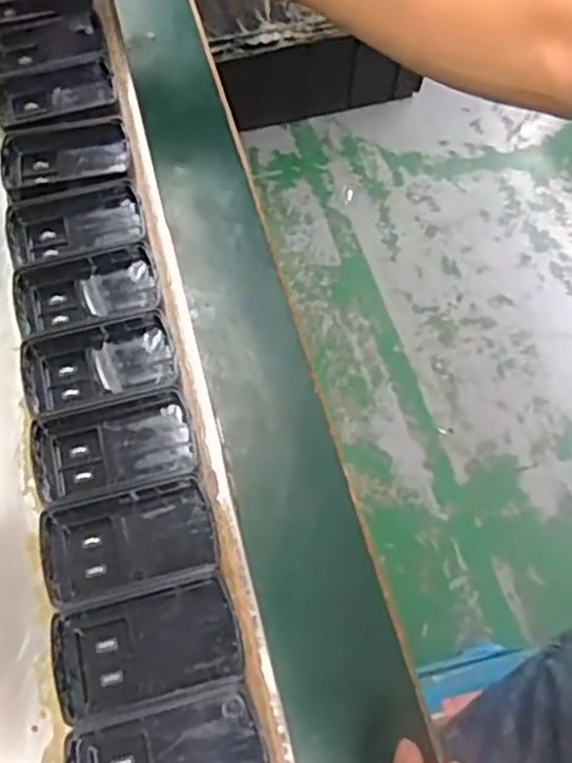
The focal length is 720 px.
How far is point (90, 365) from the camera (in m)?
0.331
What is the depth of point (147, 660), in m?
0.273
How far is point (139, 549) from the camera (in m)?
0.292
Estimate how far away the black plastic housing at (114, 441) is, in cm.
31.6
